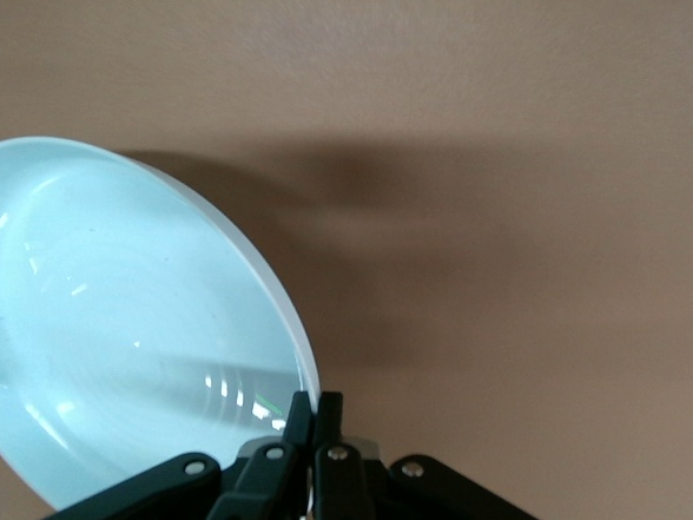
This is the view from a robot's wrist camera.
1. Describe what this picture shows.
A black gripper holds the rim of a shiny, pale blue, round dish against a plain tan surface that has soft shadows on it.
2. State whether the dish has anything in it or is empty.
The dish looks empty, with only reflections of light on its inner surface.
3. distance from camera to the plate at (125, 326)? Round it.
19 centimetres
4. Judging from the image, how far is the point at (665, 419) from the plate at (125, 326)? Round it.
28 centimetres
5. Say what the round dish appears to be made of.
Glazed ceramic or glossy plastic
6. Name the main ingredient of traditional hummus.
Chickpeas
